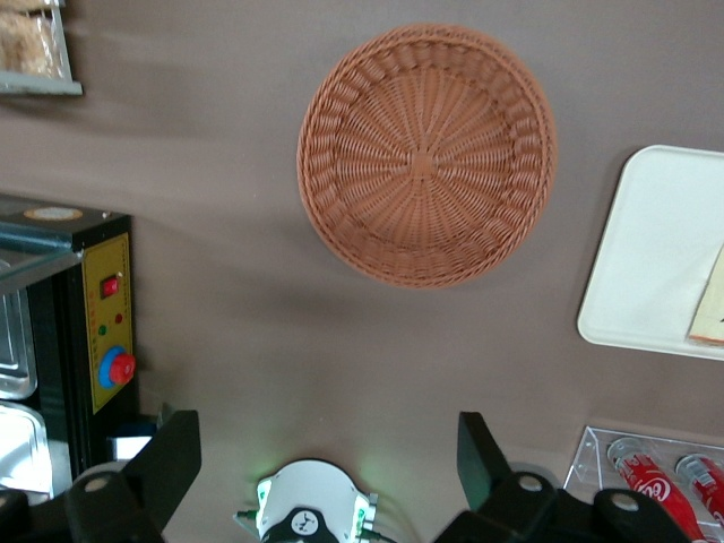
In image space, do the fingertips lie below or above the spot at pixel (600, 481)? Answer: above
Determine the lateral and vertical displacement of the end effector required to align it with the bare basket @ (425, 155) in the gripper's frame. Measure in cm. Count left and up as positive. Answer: [-8.9, 13.7]
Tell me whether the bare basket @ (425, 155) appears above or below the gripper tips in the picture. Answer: above
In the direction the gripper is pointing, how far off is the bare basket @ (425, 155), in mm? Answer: 399
